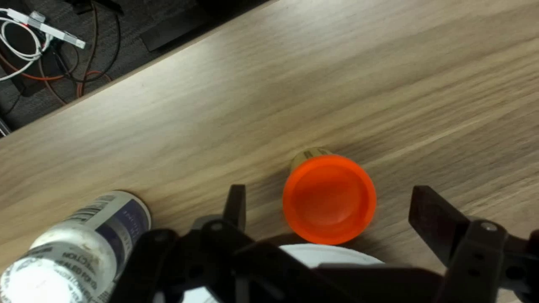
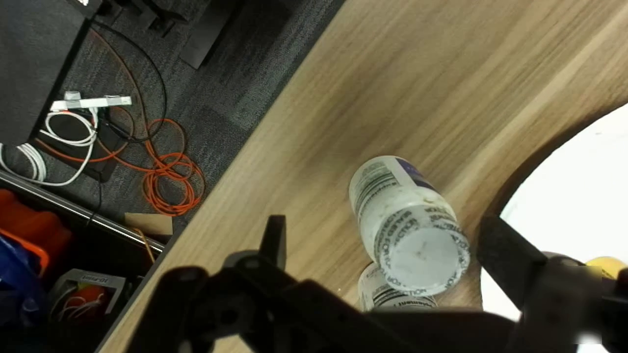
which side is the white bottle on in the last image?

right

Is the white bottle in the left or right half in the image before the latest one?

left

